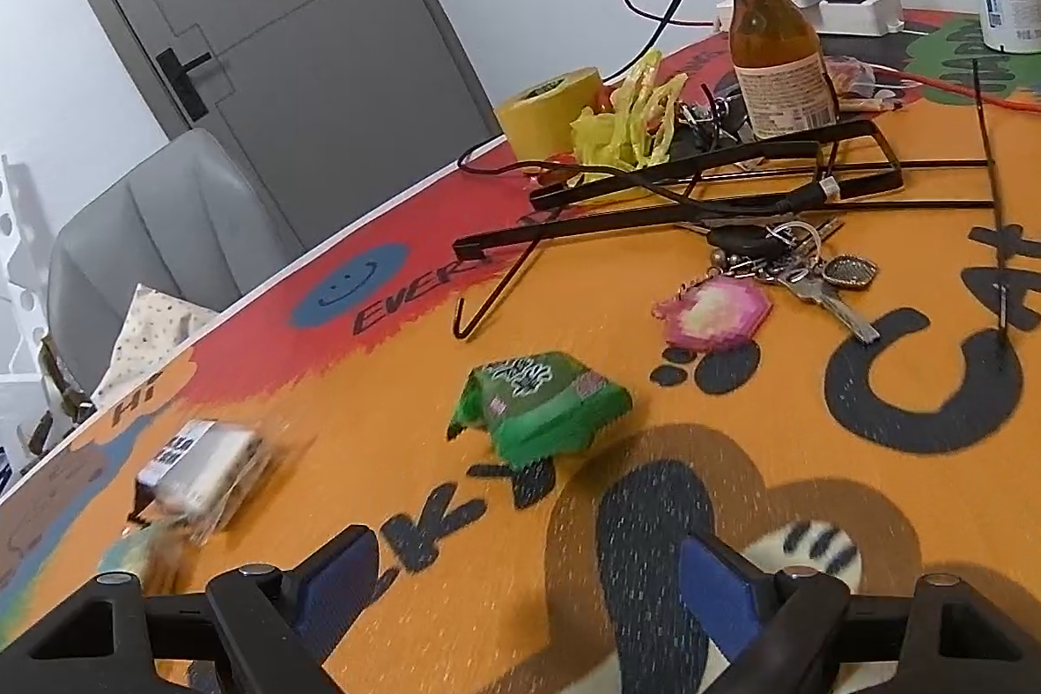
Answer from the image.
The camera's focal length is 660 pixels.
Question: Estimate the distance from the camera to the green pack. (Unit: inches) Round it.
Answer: ~8 inches

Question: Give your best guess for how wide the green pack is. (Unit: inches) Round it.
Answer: ~2 inches

